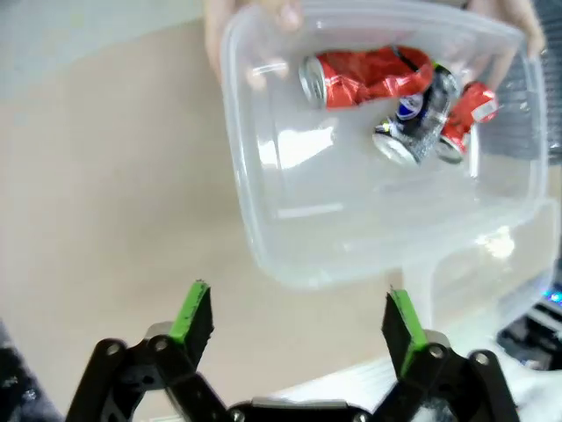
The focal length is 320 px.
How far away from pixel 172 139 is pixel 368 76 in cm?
25.0

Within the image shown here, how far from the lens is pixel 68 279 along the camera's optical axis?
388 millimetres

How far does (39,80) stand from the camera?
322mm

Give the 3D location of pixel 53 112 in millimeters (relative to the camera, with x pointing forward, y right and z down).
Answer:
(338, -310, -140)

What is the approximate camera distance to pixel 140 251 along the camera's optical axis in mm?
402

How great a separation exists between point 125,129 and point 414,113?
34.1 cm

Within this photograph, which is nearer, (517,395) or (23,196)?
(23,196)

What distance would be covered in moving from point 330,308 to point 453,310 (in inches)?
10.58

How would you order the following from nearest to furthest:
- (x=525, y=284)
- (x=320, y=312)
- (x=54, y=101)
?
1. (x=54, y=101)
2. (x=320, y=312)
3. (x=525, y=284)

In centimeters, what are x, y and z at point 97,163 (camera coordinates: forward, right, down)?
(36.7, -24.1, -6.8)

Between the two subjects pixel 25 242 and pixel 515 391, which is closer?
pixel 25 242

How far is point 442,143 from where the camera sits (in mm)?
302

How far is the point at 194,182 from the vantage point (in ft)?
1.307

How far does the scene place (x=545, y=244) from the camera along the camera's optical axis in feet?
1.883

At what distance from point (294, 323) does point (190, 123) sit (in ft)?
1.065

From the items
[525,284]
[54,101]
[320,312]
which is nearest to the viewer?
[54,101]

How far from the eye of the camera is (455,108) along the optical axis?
0.291 meters

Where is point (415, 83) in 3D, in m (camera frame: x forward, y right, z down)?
(0.254, 0.122, -0.120)

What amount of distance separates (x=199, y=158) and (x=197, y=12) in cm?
19.9

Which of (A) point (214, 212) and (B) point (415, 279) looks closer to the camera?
(A) point (214, 212)

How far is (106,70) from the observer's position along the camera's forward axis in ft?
1.128

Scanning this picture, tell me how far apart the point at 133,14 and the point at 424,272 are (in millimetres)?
596

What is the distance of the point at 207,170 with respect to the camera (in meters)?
0.399
